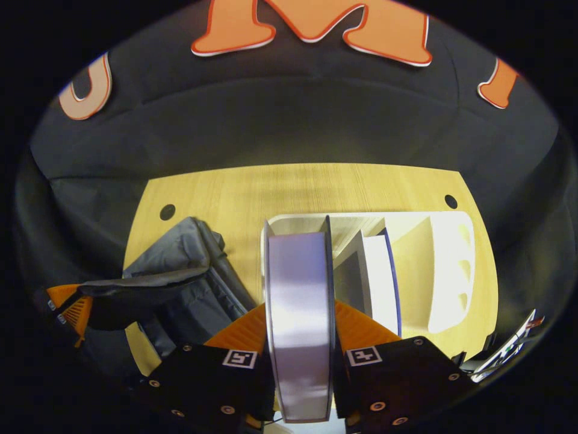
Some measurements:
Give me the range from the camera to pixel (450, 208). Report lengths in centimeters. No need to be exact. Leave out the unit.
44
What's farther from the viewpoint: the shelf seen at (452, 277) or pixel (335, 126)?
pixel (335, 126)
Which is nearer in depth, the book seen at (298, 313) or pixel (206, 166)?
book seen at (298, 313)
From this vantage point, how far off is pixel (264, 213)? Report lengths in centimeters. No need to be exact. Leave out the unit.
47
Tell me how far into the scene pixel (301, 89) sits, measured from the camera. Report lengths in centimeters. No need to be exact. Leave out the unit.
27
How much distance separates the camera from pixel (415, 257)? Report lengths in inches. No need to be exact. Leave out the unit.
11
